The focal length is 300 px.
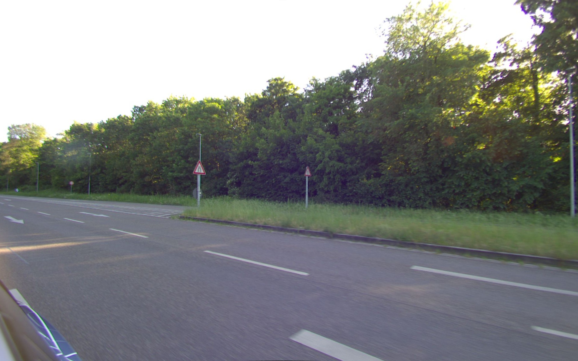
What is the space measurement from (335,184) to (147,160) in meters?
31.5

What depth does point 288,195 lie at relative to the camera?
3041 cm

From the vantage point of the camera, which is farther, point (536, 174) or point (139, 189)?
point (139, 189)

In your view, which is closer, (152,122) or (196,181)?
(196,181)

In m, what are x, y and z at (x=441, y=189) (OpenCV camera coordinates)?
(11.77, 0.76, 22.50)

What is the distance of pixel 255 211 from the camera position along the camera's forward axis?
539 inches

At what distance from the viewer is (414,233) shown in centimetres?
797

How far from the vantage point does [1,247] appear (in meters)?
7.92

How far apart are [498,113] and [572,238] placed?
18391mm

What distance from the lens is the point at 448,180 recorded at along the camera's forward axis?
2185 cm

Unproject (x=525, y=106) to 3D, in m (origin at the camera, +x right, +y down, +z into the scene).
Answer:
(24.64, -7.25, 30.68)

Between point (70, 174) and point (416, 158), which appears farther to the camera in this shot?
point (70, 174)

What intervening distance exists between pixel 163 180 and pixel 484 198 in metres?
39.1

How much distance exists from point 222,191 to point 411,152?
2473cm

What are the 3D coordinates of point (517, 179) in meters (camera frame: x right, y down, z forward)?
(15.40, -0.03, 19.83)

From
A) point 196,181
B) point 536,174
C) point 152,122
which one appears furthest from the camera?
point 152,122

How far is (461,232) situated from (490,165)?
1509 centimetres

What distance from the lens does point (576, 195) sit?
17128 millimetres

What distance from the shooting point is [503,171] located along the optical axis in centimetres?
2031

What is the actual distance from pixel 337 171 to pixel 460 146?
31.3 ft

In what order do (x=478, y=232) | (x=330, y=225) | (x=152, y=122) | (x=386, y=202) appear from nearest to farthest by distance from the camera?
(x=478, y=232) → (x=330, y=225) → (x=386, y=202) → (x=152, y=122)

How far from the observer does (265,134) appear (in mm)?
30663

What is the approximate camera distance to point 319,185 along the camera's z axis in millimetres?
27061
